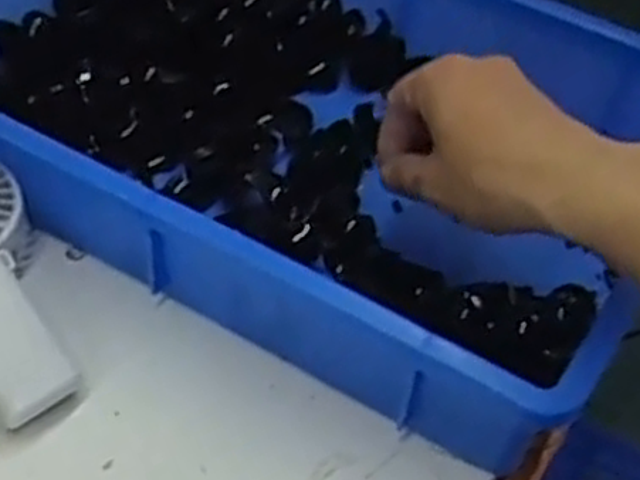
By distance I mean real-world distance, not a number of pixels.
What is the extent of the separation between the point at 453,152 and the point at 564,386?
0.382ft

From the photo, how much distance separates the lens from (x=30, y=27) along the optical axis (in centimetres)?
64.9

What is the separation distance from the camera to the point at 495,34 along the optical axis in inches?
25.52

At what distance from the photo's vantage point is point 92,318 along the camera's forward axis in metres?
0.524

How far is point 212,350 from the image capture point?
51.7 centimetres

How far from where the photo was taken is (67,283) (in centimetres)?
54.2

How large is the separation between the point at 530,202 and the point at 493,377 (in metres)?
0.076

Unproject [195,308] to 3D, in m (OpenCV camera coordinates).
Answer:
(-0.066, 0.037, 0.528)

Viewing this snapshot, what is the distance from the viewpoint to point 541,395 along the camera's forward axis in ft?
1.383

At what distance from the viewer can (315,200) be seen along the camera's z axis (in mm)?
581

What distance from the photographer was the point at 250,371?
1.675 feet

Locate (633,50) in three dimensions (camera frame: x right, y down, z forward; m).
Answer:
(0.181, -0.108, 0.608)

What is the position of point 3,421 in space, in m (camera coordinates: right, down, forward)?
(-0.150, 0.086, 0.465)

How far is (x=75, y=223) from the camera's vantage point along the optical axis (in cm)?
52.7

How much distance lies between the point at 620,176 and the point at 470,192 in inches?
2.69
